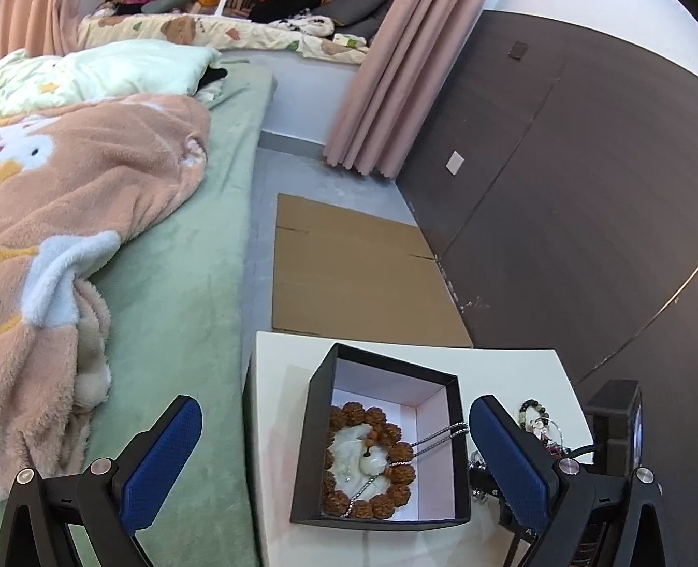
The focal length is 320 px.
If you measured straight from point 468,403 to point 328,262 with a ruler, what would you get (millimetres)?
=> It's about 827 millimetres.
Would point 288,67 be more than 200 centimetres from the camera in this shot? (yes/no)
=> no
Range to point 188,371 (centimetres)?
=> It's about 21.3 centimetres away.
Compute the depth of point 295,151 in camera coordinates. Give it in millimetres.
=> Roughly 1586 millimetres.
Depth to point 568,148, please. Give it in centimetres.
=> Maybe 74.6 centimetres.
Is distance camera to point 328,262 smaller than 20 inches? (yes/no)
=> no
